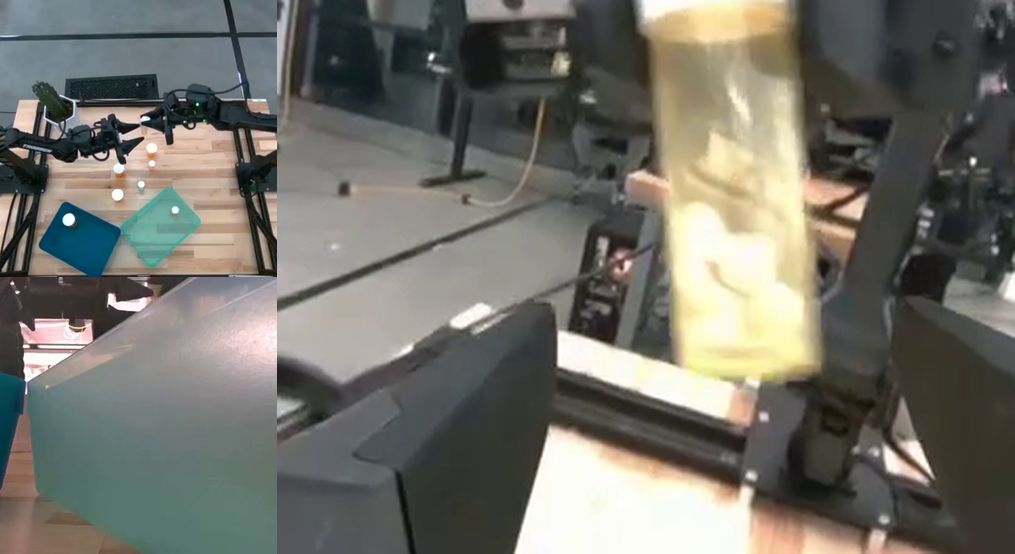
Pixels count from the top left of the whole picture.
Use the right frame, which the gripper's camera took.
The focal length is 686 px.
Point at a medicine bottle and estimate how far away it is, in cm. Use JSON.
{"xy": [731, 164], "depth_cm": 10.4}
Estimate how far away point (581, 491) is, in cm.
53.4
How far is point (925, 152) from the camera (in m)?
0.52
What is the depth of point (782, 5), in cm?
10.6
